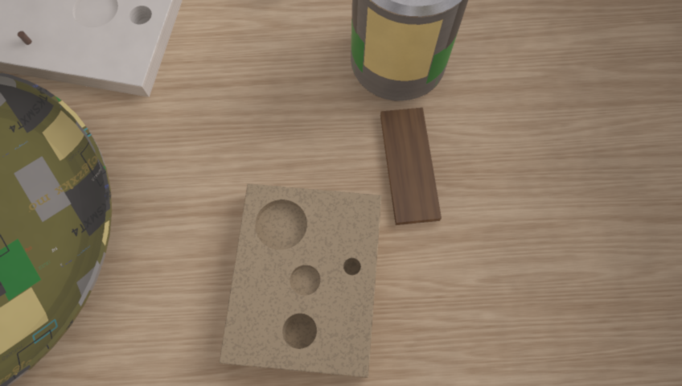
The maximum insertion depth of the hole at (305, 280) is 0.7 cm.
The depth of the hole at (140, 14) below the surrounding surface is 1.5 cm.
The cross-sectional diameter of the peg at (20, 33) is 0.5 cm.
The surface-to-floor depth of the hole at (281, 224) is 0.8 cm.
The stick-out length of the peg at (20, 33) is 1.0 cm.
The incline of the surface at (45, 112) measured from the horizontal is 29°.
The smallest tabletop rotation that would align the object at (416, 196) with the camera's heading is 5°.
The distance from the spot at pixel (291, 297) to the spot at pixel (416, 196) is 11.2 cm.
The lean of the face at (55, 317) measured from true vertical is 68°.
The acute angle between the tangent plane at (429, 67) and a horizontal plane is 90°.
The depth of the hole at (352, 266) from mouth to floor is 1.3 cm.
